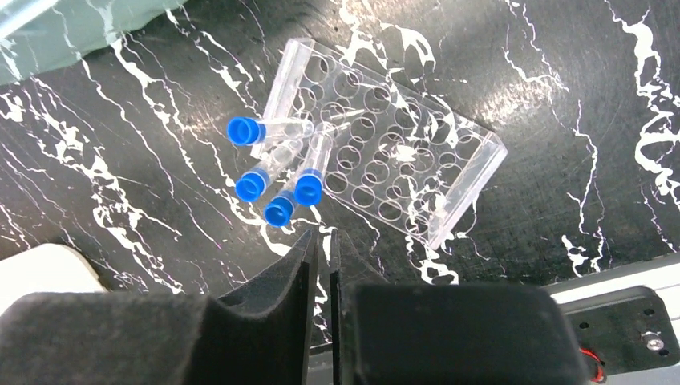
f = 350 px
Measured along the approach axis, the fingertips are short of the blue-capped tube at x=253, y=182 by 3 cm.
Compared with the jaws, the blue-capped tube at x=253, y=182 is off to the left.
